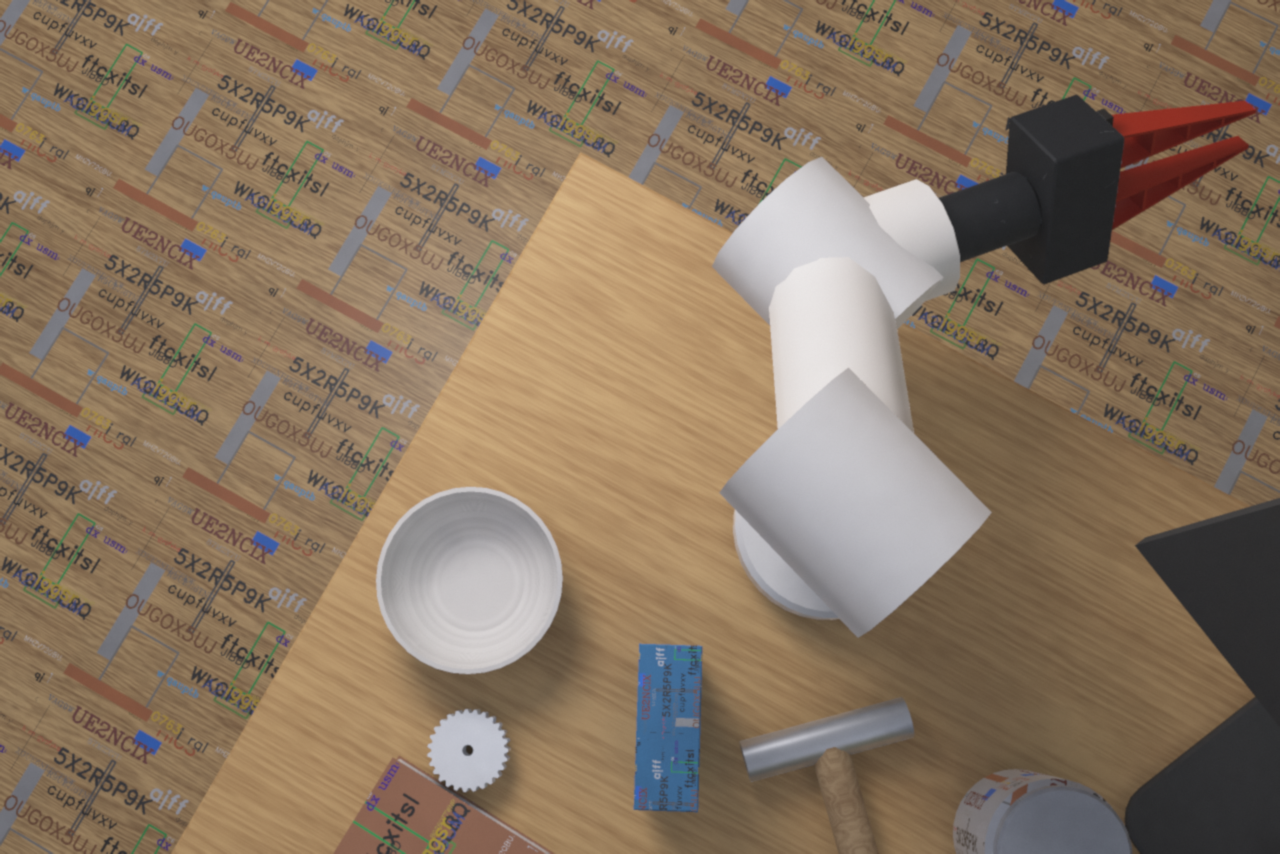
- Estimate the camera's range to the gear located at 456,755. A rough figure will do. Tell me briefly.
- 99 centimeters from the camera.
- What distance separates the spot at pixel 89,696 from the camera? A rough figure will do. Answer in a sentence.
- The spot at pixel 89,696 sits about 166 centimeters away.
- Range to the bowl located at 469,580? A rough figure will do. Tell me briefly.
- 102 centimeters.
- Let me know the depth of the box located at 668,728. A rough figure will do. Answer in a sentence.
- I'd say 84 centimeters.
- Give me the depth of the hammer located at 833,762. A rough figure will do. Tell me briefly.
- 98 centimeters from the camera.
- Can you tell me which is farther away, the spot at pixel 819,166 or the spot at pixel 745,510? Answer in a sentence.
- That's the spot at pixel 819,166.
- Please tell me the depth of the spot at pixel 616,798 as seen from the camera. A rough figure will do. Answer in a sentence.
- The camera is 100 centimeters from the spot at pixel 616,798.
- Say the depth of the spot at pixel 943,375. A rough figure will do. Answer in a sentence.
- It's about 105 centimeters away.
